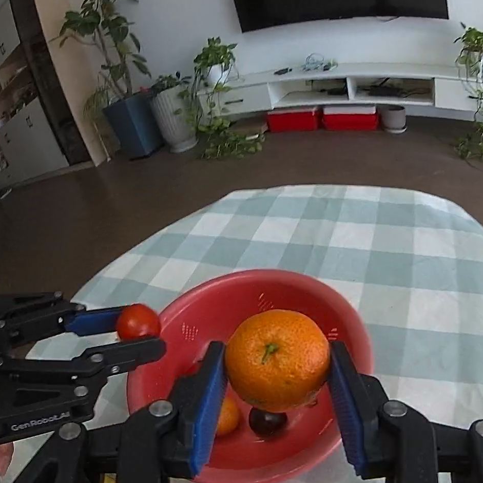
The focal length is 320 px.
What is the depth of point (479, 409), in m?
0.204
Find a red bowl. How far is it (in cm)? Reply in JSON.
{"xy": [207, 313], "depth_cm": 29.8}
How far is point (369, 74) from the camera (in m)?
1.457
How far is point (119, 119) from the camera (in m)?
2.060
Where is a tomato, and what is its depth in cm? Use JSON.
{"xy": [139, 320], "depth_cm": 20.5}
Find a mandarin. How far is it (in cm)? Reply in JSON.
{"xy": [275, 357], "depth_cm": 10.4}
